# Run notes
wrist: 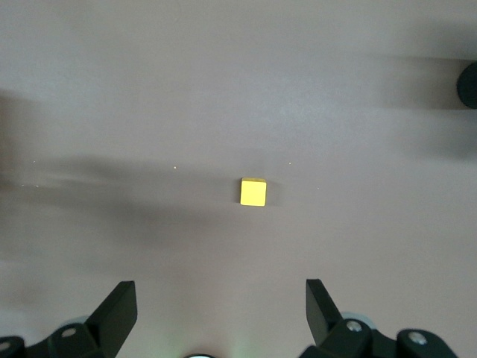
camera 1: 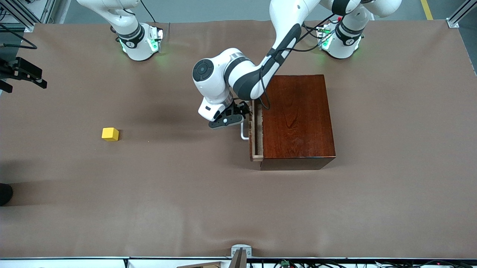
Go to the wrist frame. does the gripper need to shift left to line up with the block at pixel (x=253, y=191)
No.
